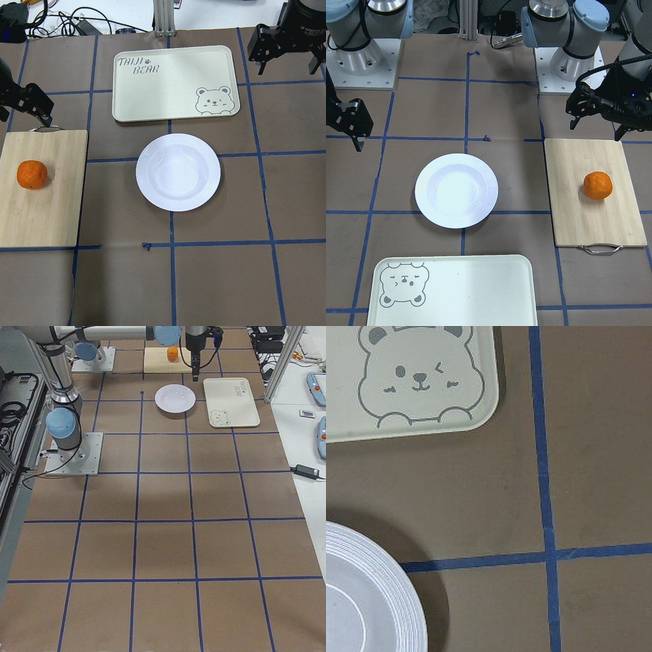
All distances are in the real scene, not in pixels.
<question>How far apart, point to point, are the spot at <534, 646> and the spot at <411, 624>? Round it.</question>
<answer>Estimated: 12 cm.</answer>
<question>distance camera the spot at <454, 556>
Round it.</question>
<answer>Roughly 47 cm from the viewpoint.</answer>
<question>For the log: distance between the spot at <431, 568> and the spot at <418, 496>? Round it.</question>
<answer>My estimate is 7 cm.</answer>
